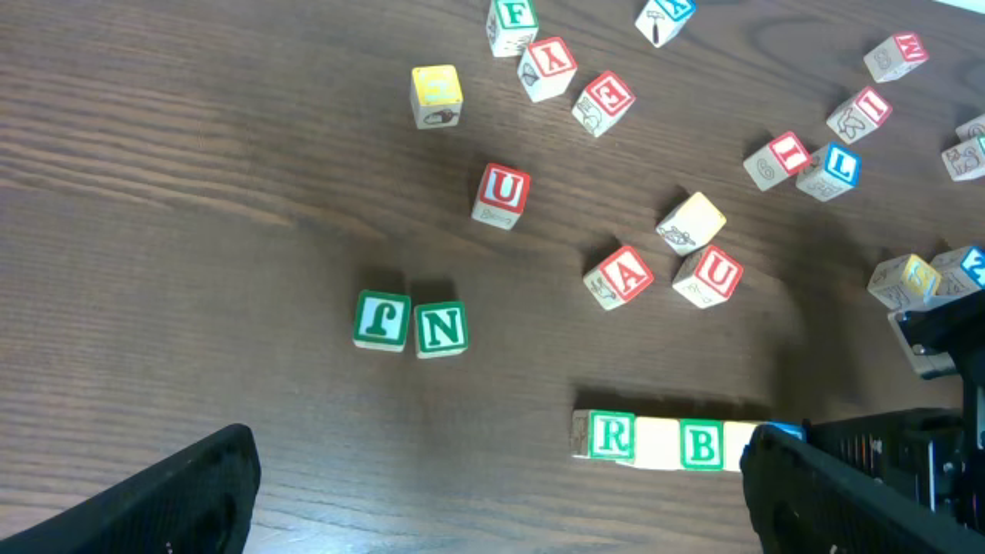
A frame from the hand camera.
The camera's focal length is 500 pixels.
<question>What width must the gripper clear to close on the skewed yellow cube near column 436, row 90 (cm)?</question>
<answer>Approx. 3.5 cm.</answer>
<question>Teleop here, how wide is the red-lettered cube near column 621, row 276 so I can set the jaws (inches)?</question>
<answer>Approx. 1.5 in.</answer>
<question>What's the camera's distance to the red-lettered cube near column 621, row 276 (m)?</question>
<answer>Approx. 0.331 m.</answer>
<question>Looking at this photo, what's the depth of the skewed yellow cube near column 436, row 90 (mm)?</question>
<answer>Approx. 339 mm.</answer>
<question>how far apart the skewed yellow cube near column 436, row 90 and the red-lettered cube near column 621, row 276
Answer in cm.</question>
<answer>Approx. 17.7 cm.</answer>
